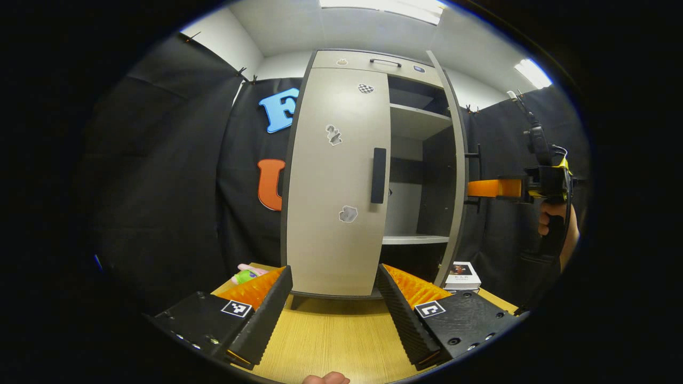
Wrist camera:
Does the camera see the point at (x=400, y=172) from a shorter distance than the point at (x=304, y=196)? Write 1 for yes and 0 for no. 0
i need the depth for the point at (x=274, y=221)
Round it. 80 centimetres
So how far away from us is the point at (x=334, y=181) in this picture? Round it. 39 centimetres
